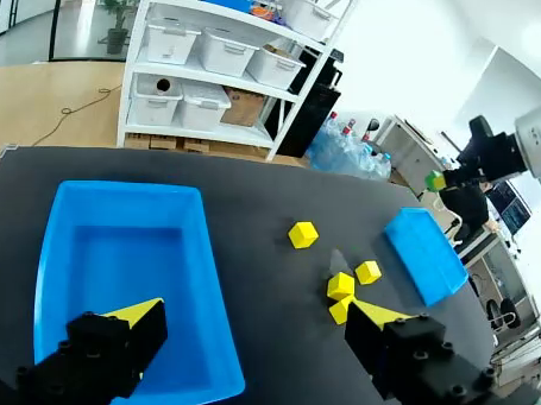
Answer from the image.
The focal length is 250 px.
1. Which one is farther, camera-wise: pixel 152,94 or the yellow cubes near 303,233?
Pixel 152,94 is farther.
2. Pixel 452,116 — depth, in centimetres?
Pixel 452,116 sits about 268 centimetres away.
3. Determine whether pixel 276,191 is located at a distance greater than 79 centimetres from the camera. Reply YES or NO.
NO.
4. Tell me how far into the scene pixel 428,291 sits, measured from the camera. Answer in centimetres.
Looks like 44 centimetres.
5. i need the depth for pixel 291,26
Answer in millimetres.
Looks like 1231 millimetres.
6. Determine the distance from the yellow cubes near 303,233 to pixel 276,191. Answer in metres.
Somewhere around 0.12 metres.
